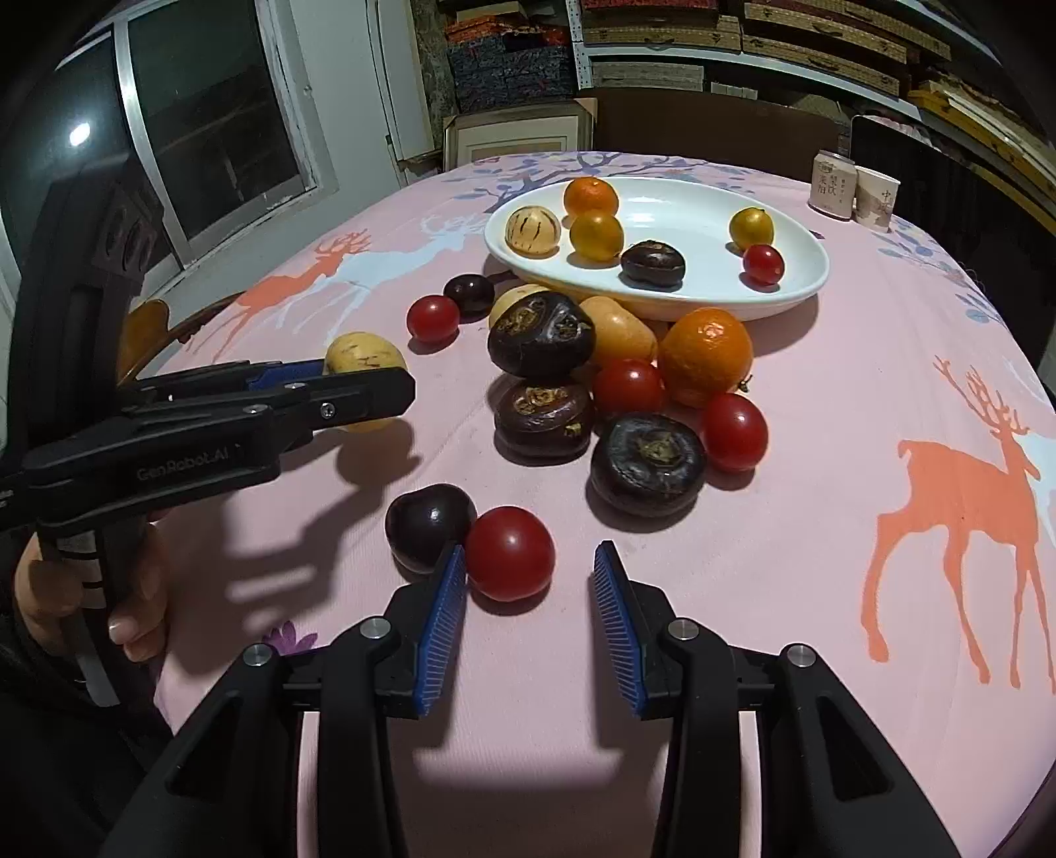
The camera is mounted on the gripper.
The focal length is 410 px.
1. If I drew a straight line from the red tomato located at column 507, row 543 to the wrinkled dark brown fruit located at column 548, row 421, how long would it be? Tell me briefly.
Close to 5.8 cm.
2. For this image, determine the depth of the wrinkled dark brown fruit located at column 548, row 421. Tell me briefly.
The depth is 15.9 cm.
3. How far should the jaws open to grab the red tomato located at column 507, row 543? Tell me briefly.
Something like 2.7 cm.
